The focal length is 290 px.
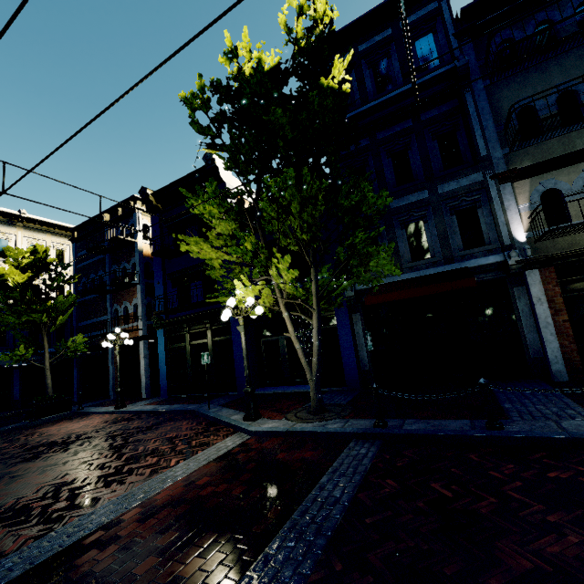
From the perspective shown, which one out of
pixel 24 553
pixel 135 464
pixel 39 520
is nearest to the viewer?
pixel 24 553

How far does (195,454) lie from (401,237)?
9.19m

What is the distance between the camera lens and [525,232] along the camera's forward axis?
29.2ft

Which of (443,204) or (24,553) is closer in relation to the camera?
(24,553)

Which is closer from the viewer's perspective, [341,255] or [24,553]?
[24,553]

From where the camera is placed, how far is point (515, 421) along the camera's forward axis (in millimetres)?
5395

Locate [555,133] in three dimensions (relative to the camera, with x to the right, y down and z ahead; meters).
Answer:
(7.71, -4.64, 8.55)

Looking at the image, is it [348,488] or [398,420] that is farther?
[398,420]

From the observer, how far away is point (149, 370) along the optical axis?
16.5 m

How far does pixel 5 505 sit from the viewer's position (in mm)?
5066

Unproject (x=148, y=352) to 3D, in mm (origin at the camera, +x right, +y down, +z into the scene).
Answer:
(-8206, 3465, 16672)

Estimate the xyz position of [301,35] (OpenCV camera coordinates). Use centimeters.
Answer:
(26, -707, 804)

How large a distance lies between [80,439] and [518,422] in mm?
11624

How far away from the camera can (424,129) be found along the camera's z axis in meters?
10.8

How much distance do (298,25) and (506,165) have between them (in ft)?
24.6

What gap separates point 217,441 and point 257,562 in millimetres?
4472

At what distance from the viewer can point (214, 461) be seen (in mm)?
5785

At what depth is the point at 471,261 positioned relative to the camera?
30.1 ft

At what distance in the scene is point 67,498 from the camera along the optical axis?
503 cm

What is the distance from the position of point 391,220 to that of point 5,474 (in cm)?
1284

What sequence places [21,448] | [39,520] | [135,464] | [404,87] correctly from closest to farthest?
[39,520] → [135,464] → [21,448] → [404,87]

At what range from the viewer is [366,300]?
909cm

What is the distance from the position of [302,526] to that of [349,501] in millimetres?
720
